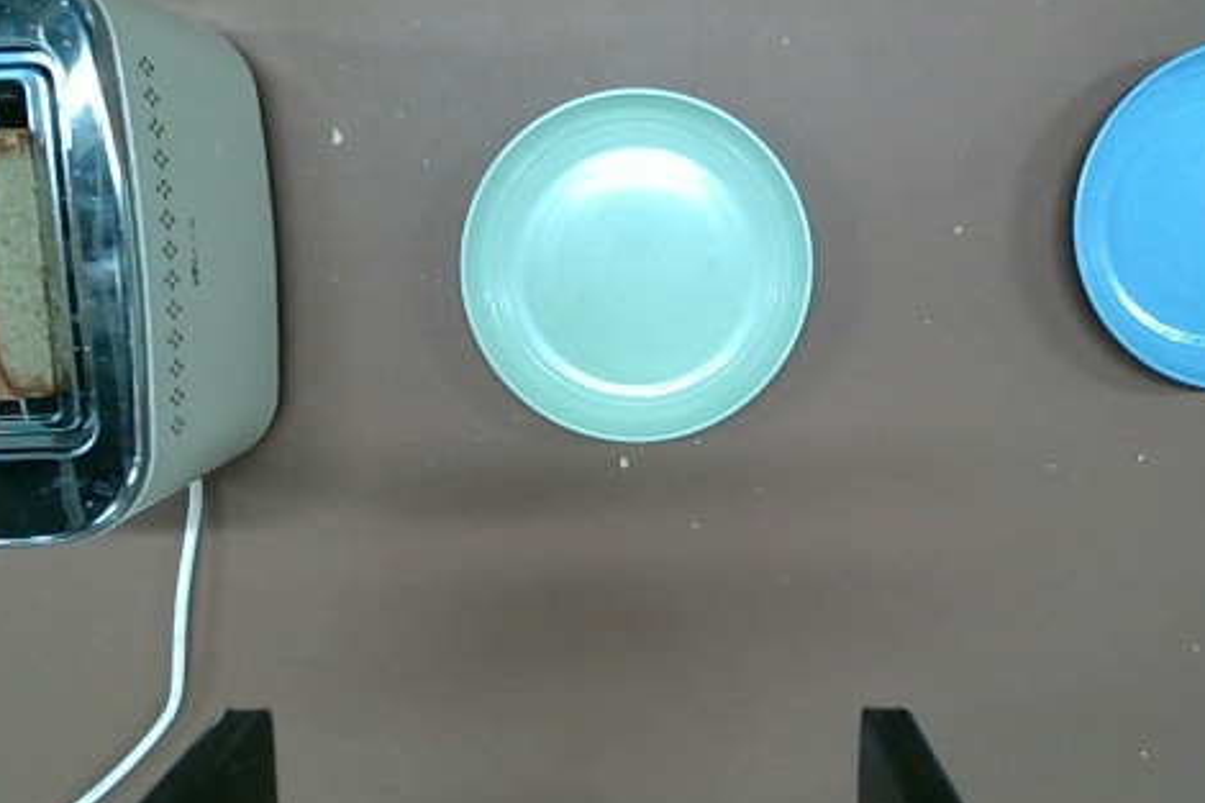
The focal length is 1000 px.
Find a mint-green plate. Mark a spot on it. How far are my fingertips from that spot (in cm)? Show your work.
Where the fingertips would meet: pixel (571, 730), depth ~ 16.4 cm
Mint-green plate: pixel (634, 247), depth ~ 57.5 cm
Forward = object depth - fingertip depth = 57.5 - 16.4 = 41.1 cm
Right of the fingertips ~ 1.1 cm
Down from the fingertips ~ -12.4 cm
Distance = sqrt(forward**2 + right**2 + down**2) = sqrt(41.1**2 + 1.1**2 + (-12.4)**2) = 42.9 cm
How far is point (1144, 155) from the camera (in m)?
0.56
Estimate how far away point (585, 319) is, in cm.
58.0
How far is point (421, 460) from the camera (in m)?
0.60
